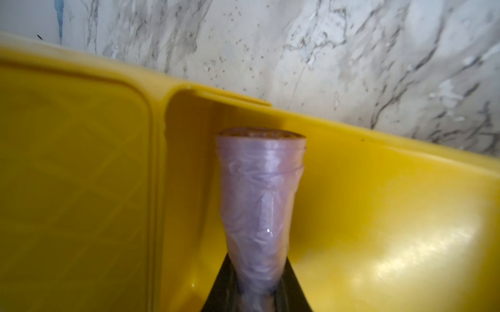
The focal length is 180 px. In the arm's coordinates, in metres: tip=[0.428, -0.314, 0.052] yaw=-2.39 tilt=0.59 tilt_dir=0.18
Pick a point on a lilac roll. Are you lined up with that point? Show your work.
Lilac roll: at (260, 194)
Where the gripper would land: (274, 230)
Error right in the image ≈ 0.015 m, ignoring height (the point only appears left of the landing spot because of the viewpoint)
Error up in the image ≈ 0.044 m
Image right, in the arm's axes = (cos(yaw), sin(yaw)) = (cos(-2.39), sin(-2.39)) = (-0.731, -0.683)
Image up, in the arm's axes = (-sin(yaw), cos(yaw)) = (0.683, -0.731)
Move = error right · image right + error up · image up = 0.015 · (-0.731, -0.683) + 0.044 · (0.683, -0.731) = (0.019, -0.042) m
Target = tip + move = (0.428, -0.314) + (0.019, -0.042) = (0.447, -0.356) m
Distance to move = √(0.019² + (-0.042)²) = 0.046 m
Lined up (within 0.02 m)? 0.046 ≥ 0.02, so no
